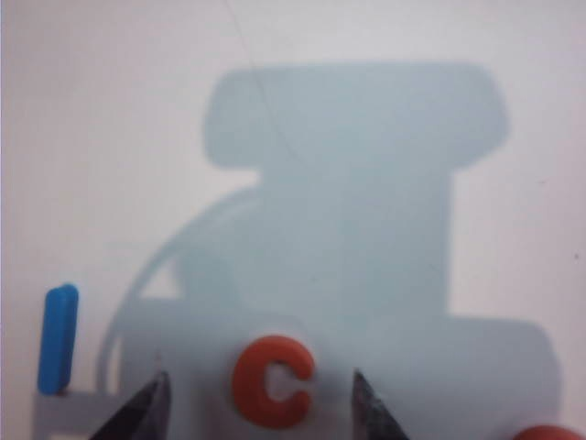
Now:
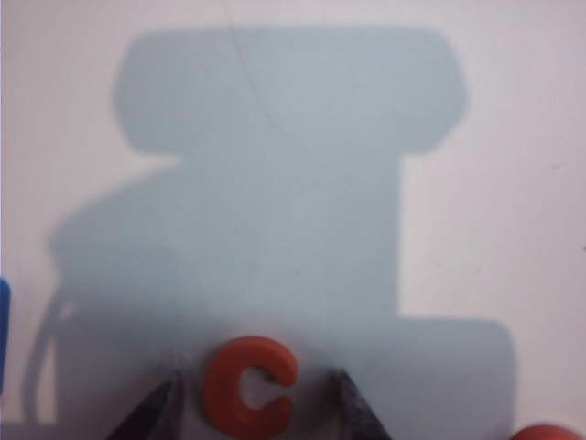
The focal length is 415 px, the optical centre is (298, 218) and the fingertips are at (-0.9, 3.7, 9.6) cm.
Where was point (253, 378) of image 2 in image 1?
[277, 372]
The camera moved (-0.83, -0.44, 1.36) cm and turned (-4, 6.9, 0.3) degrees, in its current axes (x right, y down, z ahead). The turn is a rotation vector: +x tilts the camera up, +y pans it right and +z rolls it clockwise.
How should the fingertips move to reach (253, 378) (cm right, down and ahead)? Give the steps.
Same point in image 1: (277, 372)
Lens distortion: small
With the camera's turn undone = (277, 372) rotated by (4, -6.9, -0.3) degrees = (228, 342)
Shift in y = 342 - 378 = -36 px
Pixels from centre = 342 - 218 = 124 px
Depth = (focal length * move down - pixels from centre * move ahead) / shift = (415 * (-0.44) - 124 * 1.36) / (-36) = (-182.6 - 168.64) / (-36) = -351.24 / (-36) = 9.8 cm
Right of the camera = (x - centre x) * depth / focal length = (253 - 298) * 9.8 / 415 = -1.1 cm
Down from the camera = (y - centre y) * depth / focal length = (378 - 218) * 9.8 / 415 = 3.8 cm
From the fingertips = (right, down, depth) - fingertips = (-1.1, 3.8, 9.8) - (-0.9, 3.7, 9.6) = (-0.2, 0.1, 0.2) cm
Between the fingers? yes
